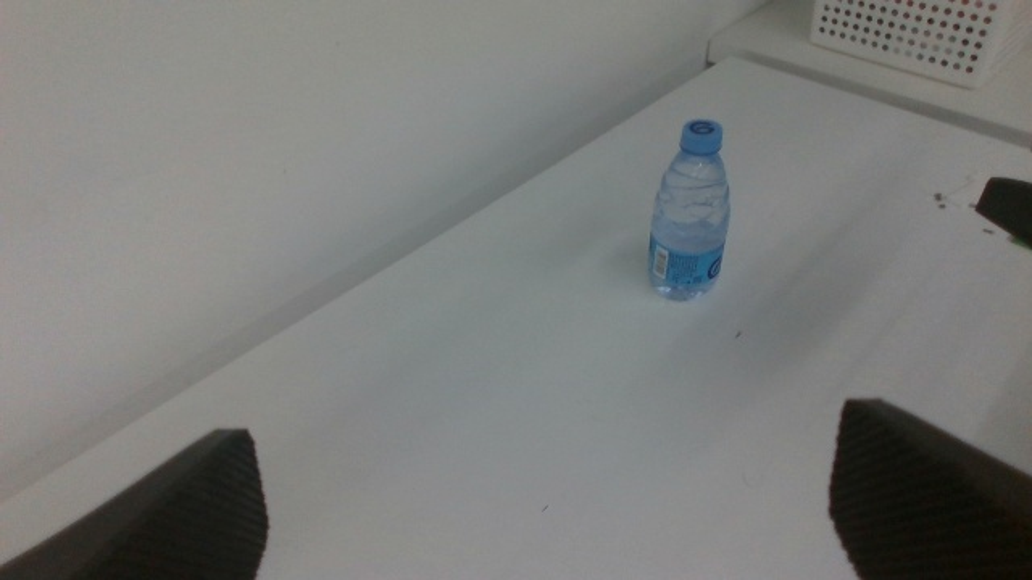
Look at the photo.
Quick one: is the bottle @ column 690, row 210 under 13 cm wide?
yep
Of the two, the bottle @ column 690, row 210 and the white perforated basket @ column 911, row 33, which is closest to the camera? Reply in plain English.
The bottle is the nearer one.
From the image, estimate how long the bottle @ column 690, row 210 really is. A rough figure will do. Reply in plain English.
16 cm end to end.
